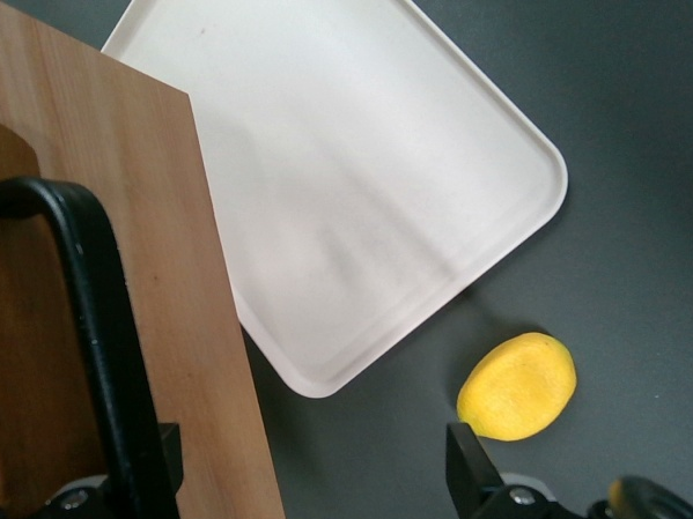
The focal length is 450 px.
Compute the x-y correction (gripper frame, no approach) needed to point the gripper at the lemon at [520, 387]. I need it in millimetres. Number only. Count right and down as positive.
[125, 33]
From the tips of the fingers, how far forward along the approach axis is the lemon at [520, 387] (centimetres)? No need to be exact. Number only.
13
